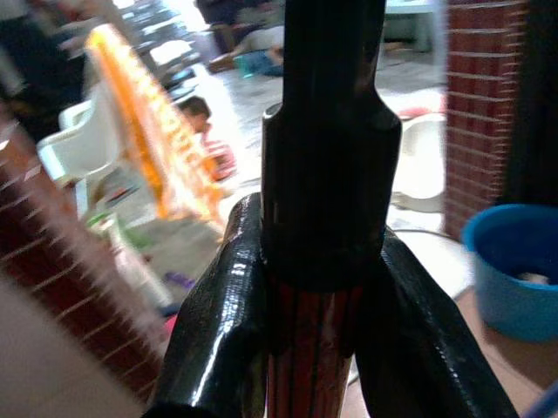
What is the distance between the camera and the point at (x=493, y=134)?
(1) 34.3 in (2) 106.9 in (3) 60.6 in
(1) 34.3 in
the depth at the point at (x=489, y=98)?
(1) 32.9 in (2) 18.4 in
(1) 32.9 in
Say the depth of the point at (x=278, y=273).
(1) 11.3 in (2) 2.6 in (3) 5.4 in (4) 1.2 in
(2) 2.6 in
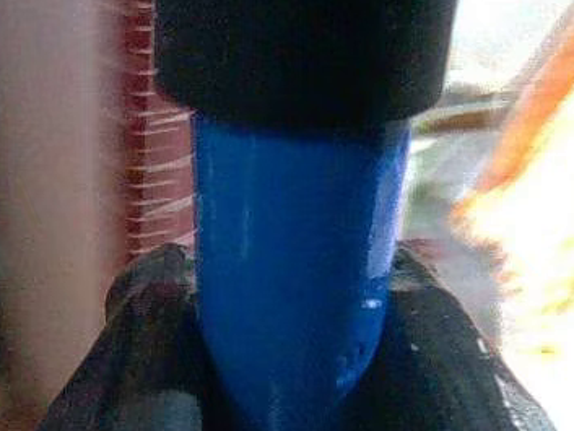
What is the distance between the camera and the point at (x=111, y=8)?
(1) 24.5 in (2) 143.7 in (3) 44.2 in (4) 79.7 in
(1) 24.5 in
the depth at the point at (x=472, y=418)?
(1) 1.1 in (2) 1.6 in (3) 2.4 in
(3) 2.4 in
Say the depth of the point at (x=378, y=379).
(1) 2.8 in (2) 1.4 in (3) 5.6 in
(1) 2.8 in
